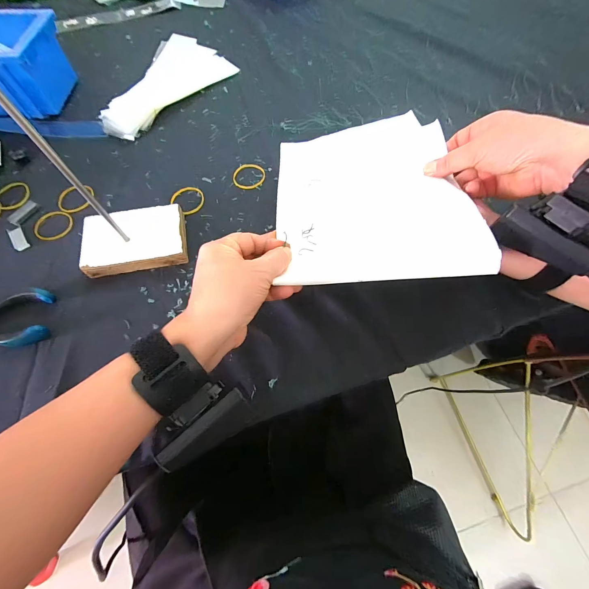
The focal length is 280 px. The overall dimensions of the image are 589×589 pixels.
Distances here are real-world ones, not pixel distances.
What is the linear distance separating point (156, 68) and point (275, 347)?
19.04 inches

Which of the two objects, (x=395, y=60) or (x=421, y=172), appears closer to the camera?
(x=421, y=172)

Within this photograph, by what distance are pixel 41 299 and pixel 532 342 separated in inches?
34.08

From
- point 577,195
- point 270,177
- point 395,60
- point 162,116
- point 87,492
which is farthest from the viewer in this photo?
point 395,60

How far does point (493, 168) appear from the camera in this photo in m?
0.24

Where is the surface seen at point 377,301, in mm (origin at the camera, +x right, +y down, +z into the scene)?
(81, 7, 272)

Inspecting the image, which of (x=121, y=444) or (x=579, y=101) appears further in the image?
(x=579, y=101)

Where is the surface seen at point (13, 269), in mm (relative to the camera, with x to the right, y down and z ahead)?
(-301, -26, 294)

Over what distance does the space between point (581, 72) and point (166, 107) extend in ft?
2.28

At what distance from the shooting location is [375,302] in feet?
0.89

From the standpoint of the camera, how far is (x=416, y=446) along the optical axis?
2.882 feet

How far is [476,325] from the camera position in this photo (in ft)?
0.90

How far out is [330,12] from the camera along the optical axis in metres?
0.56

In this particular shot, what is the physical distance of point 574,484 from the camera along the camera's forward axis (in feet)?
2.60

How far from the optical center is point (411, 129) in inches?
13.04

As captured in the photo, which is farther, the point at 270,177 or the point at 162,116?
the point at 162,116

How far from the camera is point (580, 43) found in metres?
0.51

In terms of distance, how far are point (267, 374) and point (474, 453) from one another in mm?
964

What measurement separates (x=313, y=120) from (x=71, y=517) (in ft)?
1.57

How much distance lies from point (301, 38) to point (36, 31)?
0.40 meters

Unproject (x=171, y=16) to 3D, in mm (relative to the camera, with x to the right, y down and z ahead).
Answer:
(-241, -544, 544)

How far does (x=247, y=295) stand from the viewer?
0.653 feet

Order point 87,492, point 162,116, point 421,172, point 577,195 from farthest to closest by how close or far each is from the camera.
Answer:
1. point 162,116
2. point 421,172
3. point 577,195
4. point 87,492
